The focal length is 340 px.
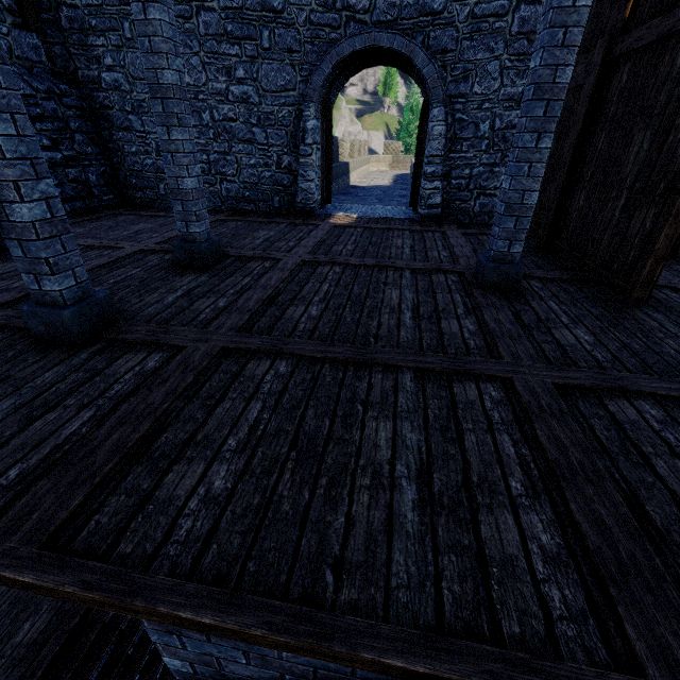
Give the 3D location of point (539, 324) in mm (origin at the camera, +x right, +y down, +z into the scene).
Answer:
(2301, -178, 3928)

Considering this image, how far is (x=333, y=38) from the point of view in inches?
304

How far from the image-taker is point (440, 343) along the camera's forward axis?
3504 millimetres

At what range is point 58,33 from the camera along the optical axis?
838 centimetres

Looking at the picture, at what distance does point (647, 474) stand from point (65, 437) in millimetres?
3810

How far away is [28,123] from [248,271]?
290cm

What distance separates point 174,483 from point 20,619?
360 inches

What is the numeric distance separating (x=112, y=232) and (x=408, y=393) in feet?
25.4

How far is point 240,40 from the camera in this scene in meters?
8.02

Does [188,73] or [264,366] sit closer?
[264,366]

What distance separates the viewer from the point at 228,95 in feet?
28.2

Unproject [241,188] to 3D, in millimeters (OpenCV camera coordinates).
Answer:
(-2796, -4307, 9672)

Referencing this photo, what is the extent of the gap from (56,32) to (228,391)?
11439 millimetres

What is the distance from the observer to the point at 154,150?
9.56m

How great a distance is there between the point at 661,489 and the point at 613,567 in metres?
0.78

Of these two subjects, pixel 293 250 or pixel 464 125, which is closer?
pixel 293 250

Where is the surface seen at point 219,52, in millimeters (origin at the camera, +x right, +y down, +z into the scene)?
(-2907, -6928, 8195)

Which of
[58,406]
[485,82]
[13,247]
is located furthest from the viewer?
[485,82]

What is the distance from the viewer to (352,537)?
5.78 feet

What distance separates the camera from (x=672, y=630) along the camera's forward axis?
1.42 m

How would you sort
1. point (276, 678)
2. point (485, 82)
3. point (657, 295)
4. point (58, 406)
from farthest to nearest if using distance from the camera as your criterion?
point (485, 82) → point (657, 295) → point (58, 406) → point (276, 678)

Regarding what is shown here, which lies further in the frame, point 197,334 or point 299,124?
point 299,124

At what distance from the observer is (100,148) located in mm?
9438
